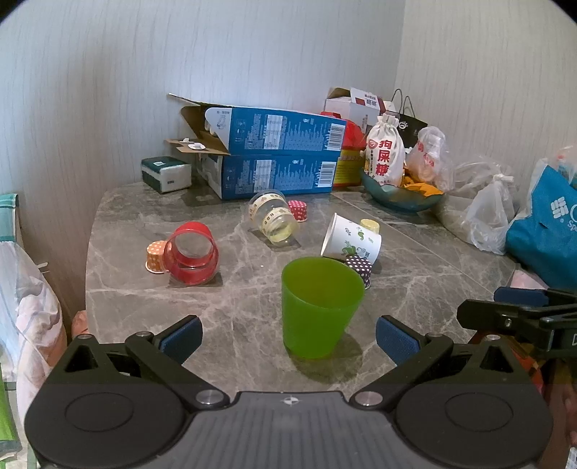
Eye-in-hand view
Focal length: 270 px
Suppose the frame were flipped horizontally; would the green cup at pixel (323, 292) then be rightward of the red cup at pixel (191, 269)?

no

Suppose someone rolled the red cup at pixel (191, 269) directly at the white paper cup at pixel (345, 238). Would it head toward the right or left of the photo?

right

